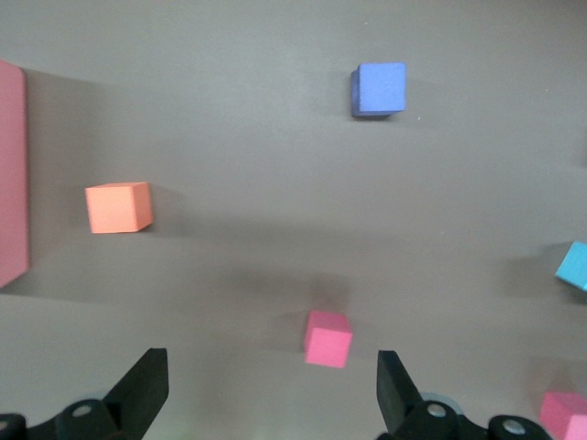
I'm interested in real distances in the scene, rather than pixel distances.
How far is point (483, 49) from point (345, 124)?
8.73 inches

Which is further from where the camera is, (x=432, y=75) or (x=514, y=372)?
(x=514, y=372)

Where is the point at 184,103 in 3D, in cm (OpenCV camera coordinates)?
(-15.9, -17.2, 50.3)

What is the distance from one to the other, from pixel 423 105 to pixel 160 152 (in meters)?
0.388

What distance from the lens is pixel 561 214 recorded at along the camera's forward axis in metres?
0.558

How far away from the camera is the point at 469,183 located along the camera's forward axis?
0.542m

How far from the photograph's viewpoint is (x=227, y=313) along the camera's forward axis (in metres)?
0.575

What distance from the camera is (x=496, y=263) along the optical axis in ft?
1.877

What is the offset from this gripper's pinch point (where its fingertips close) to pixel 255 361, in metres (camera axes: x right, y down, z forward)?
(-0.058, 0.169, 0.430)

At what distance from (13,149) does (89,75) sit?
0.144 m

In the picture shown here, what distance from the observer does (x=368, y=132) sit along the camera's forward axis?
20.49 inches

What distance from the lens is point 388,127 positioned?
1.707 feet

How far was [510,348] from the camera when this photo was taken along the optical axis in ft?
1.989

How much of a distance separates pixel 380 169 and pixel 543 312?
0.376m

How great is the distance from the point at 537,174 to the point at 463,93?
0.174m

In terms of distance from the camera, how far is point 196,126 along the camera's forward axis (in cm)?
51.0

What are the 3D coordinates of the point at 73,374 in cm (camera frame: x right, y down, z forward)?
(-37.2, 25.2, 58.8)

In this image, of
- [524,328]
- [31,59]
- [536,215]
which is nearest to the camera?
[31,59]

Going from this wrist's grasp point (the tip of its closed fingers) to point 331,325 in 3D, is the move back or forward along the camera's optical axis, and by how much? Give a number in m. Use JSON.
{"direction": "forward", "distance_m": 0.372}

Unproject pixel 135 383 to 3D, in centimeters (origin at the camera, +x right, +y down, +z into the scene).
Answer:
(-5.5, 5.5, 12.1)

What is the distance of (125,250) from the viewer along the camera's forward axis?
21.52 inches

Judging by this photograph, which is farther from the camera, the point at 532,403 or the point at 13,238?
the point at 532,403

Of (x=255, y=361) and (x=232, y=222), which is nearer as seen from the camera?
(x=232, y=222)

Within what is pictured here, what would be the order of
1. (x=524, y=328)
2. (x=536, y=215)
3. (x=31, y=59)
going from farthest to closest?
(x=524, y=328) > (x=536, y=215) > (x=31, y=59)

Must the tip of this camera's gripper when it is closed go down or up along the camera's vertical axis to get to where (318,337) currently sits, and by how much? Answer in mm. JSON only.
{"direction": "down", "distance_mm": 105}

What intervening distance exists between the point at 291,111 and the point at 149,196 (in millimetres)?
244

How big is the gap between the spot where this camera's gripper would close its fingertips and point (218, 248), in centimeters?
40.2
